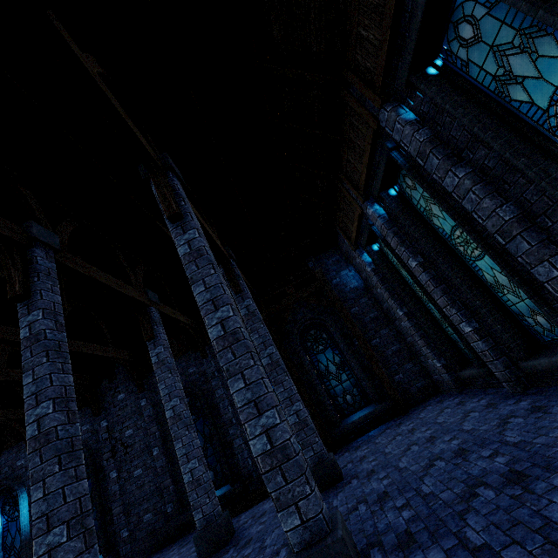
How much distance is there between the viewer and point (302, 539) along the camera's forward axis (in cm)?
312

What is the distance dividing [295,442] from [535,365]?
482 cm

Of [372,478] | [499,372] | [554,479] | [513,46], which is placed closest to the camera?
[554,479]

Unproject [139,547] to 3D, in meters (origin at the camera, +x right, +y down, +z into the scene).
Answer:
(-4.93, 9.47, 9.82)

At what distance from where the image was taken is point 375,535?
3.68 meters

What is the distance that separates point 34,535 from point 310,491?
361 centimetres

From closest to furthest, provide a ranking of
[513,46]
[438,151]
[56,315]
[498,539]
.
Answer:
[498,539]
[513,46]
[438,151]
[56,315]

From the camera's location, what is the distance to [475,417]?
5.88 metres

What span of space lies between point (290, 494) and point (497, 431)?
3.84m

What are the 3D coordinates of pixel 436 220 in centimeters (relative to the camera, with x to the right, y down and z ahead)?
(361, -135, 639)

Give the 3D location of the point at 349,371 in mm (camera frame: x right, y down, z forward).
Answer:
(2822, 3734, 11219)

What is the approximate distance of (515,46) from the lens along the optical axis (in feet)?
11.3

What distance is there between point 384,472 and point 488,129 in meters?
6.32

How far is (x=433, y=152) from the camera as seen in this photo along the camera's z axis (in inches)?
189

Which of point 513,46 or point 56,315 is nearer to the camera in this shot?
point 513,46

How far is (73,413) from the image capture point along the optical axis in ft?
14.6

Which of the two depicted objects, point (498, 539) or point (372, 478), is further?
point (372, 478)

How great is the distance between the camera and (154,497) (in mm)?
10328

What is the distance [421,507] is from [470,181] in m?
4.80

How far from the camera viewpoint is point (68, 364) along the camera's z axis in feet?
15.9

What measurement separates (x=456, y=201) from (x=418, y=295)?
4.44 metres

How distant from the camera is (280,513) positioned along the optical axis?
324 centimetres

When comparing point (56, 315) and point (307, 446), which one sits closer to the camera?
point (56, 315)
